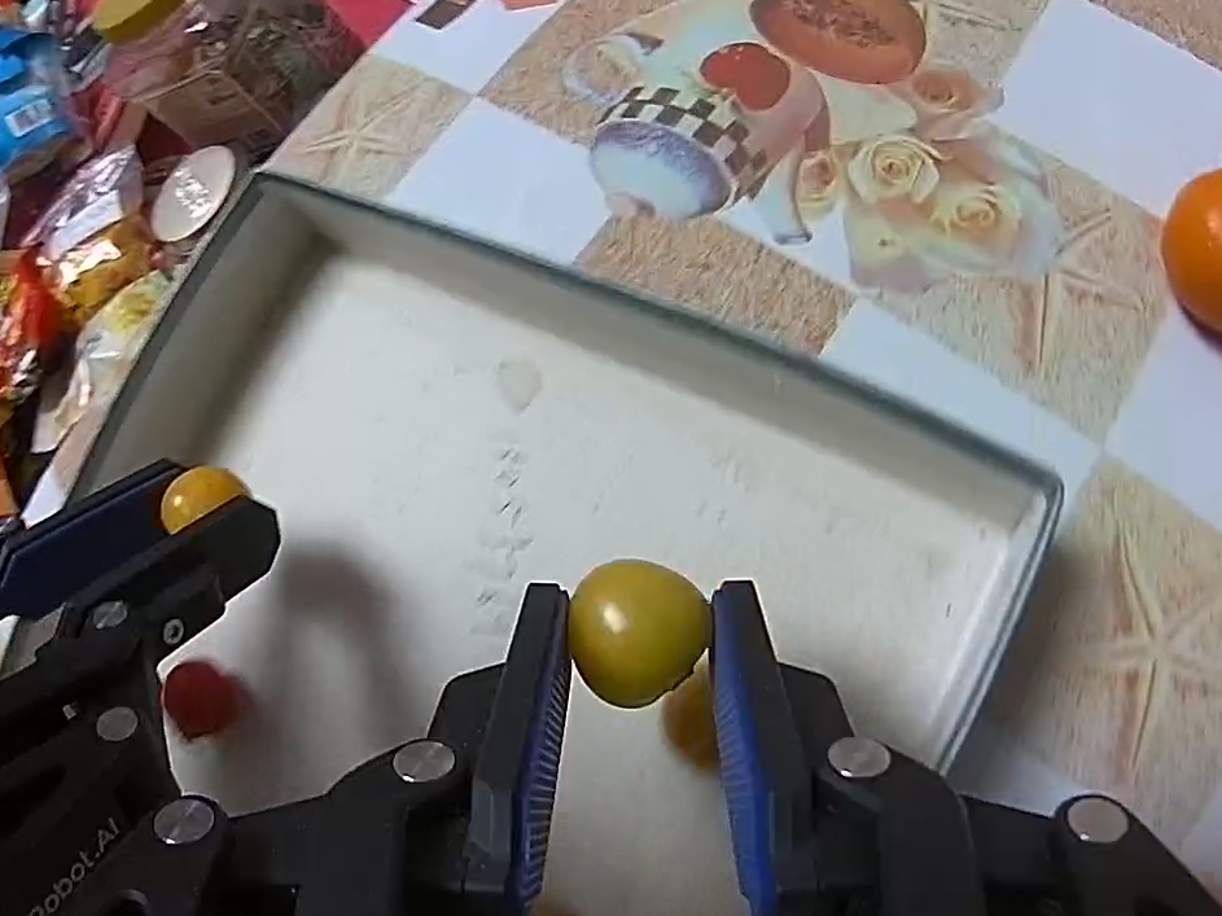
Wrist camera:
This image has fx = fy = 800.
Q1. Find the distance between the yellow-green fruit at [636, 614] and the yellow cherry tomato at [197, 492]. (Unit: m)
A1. 0.103

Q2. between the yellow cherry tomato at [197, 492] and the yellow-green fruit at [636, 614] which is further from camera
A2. yellow cherry tomato

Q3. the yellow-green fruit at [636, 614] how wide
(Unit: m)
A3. 0.021

